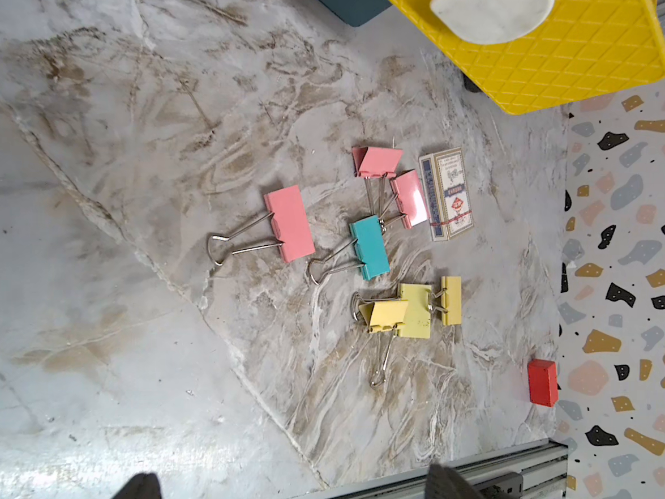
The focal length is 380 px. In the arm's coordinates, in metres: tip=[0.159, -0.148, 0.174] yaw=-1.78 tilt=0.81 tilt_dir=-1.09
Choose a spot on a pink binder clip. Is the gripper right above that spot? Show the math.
Pink binder clip: at (292, 232)
Spot straight below the gripper: (117, 369)
Error right in the picture ≈ 0.118 m
Error up in the picture ≈ 0.081 m
Picture right, in the arm's axes = (cos(yaw), sin(yaw)) = (cos(-1.78), sin(-1.78)) = (-0.208, -0.978)
Picture up, in the arm's axes = (-sin(yaw), cos(yaw)) = (0.978, -0.208)
Move = error right * picture right + error up * picture up = 0.118 * (-0.208, -0.978) + 0.081 * (0.978, -0.208) = (0.055, -0.132) m
New position = tip + move = (0.159, -0.148) + (0.055, -0.132) = (0.214, -0.280) m
Length of the move = sqrt(0.055^2 + (-0.132)^2) = 0.143 m
Lined up (within 0.02 m)? 0.143 >= 0.02, so no
